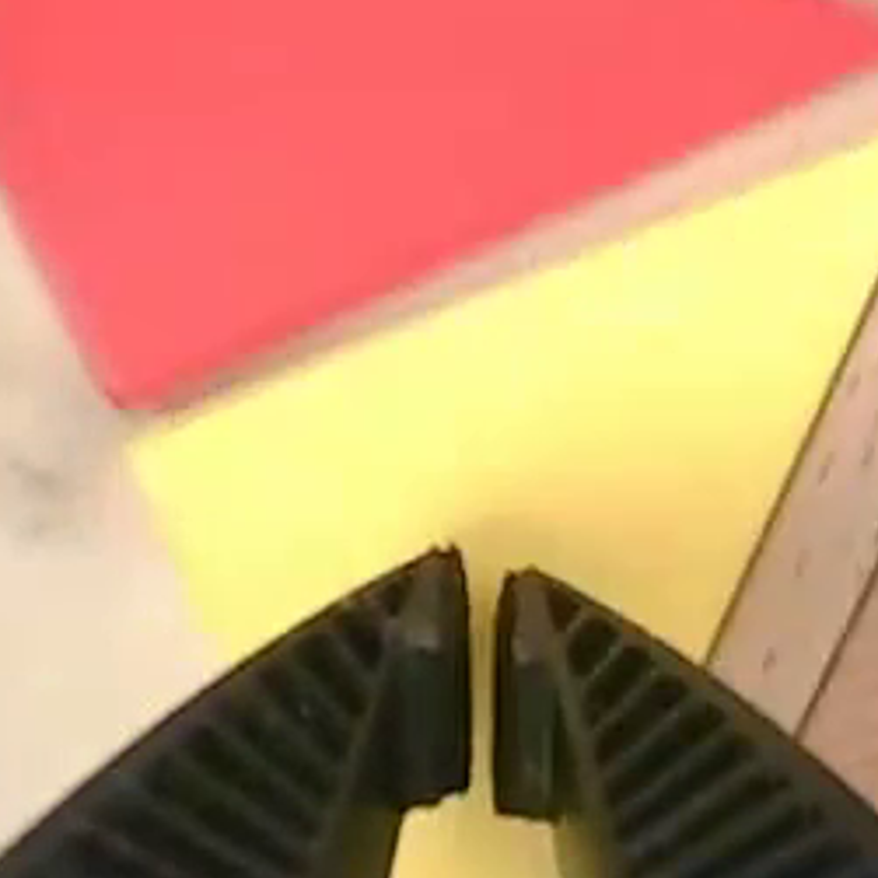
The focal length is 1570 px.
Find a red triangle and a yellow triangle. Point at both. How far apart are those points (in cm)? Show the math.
Red triangle: at (274, 54), depth ≈ 12.0 cm
Yellow triangle: at (592, 421), depth ≈ 12.5 cm
Gap across the image ≈ 3.7 cm
Depth gap = 12.5 - 12.0 = 0.5 cm
Straight-line distance = sqrt(gap across the image^2 + depth gap^2) = sqrt(3.7^2 + 0.5^2) = 3.7 cm
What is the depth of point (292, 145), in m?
0.120
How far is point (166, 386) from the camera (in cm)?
12.4
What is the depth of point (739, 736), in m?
0.103
